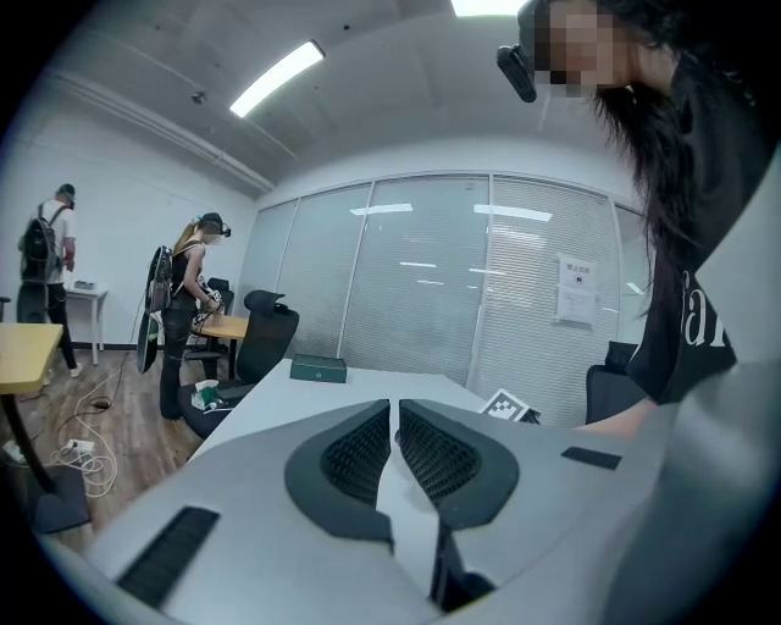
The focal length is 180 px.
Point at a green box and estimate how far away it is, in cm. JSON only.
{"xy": [317, 366], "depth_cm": 72.5}
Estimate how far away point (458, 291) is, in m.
1.261
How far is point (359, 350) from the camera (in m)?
1.491
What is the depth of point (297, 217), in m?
1.924
